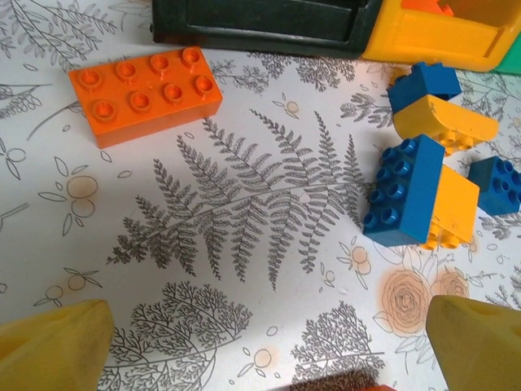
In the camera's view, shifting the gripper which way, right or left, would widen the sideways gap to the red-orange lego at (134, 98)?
right
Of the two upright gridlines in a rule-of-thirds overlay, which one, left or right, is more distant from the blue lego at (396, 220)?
left
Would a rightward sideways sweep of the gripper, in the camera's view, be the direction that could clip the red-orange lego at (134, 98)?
no
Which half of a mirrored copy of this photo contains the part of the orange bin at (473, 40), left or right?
left
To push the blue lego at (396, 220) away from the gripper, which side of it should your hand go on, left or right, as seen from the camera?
left
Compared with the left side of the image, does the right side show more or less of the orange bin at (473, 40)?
more
